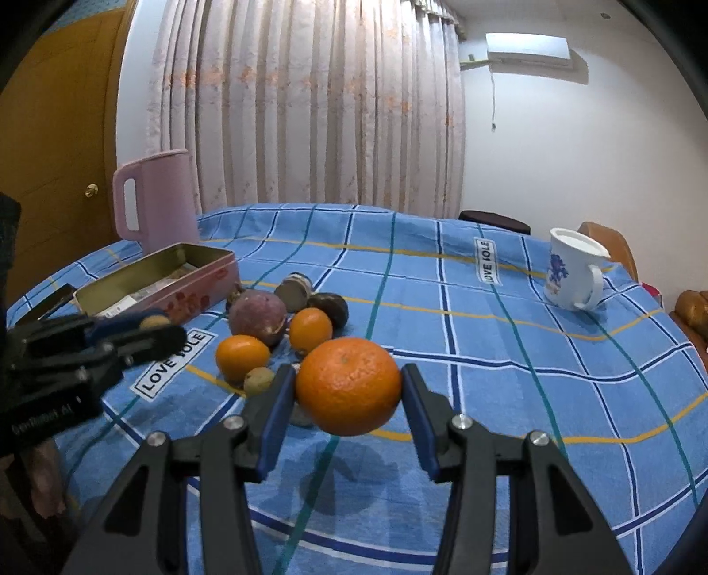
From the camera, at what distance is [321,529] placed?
0.322 ft

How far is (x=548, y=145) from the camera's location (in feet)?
5.140

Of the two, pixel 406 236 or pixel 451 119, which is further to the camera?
pixel 451 119

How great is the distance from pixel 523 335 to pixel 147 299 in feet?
1.236

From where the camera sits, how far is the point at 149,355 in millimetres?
109

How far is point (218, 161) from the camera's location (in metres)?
0.965

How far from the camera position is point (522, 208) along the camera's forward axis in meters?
1.996

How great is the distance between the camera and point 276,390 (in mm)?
97

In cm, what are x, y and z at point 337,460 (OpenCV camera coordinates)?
(-0.5, 8.9, 13.5)

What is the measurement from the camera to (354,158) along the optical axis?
1.386 meters

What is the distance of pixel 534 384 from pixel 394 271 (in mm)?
245

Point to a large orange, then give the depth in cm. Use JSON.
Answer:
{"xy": [348, 386], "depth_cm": 10.1}

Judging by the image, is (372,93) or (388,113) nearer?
(372,93)

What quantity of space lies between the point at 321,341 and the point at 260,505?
131 millimetres

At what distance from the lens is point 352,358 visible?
11.1 cm

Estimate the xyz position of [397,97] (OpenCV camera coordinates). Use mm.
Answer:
(352, -1395, 1433)

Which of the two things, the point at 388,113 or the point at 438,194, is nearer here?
the point at 388,113

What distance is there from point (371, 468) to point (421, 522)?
0.144 ft

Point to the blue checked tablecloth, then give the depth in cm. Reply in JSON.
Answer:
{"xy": [509, 354], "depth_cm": 21.0}
